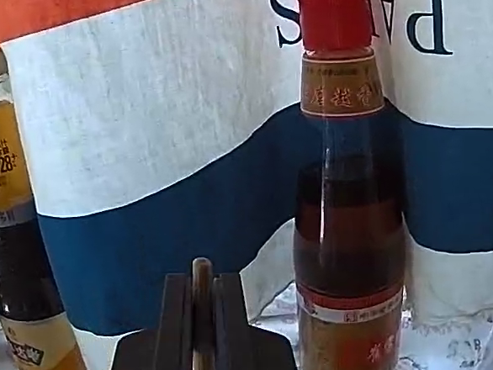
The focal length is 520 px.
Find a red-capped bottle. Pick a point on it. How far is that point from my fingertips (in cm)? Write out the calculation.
Where the fingertips would meet: pixel (205, 297), depth ~ 12.9 cm
Red-capped bottle: pixel (348, 219), depth ~ 25.1 cm
Ahead = object depth - fingertip depth = 25.1 - 12.9 = 12.2 cm
Right of the fingertips ~ 7.3 cm
Down from the fingertips ~ -0.4 cm
Distance = sqrt(ahead**2 + right**2 + down**2) = sqrt(12.2**2 + 7.3**2 + (-0.4)**2) = 14.2 cm
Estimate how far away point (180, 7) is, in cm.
20.9
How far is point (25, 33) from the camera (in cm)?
18.4
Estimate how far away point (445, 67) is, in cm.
19.6
